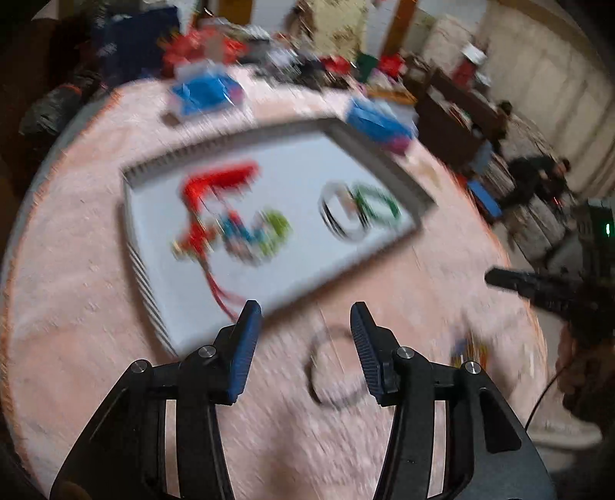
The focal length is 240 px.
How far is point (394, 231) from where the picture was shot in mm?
276

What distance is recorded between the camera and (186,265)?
20.3 centimetres

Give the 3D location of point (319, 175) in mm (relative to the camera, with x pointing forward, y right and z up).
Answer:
(304, 20, 102)

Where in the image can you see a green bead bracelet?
(377,207)

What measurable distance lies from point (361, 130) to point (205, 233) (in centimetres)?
31.8

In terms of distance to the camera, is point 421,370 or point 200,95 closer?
point 421,370

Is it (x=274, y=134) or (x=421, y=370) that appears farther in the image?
(x=274, y=134)

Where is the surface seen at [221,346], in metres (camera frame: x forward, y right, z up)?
(0.082, -0.032, -0.036)

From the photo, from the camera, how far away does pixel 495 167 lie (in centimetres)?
168.9

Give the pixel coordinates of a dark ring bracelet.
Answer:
[334, 369]

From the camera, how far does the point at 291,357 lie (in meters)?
0.182

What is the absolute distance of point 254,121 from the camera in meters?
0.361

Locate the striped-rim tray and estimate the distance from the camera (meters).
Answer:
(300,169), 0.302 meters

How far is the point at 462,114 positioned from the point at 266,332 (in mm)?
952

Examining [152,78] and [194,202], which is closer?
[194,202]

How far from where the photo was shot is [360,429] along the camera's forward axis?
0.155 m

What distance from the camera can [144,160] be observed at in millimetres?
223

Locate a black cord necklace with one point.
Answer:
[338,215]

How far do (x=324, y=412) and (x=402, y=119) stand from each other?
1.438 feet

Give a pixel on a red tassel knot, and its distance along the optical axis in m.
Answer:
(215, 184), 0.260 m

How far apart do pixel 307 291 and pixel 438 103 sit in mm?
966

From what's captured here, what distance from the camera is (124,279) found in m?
0.183
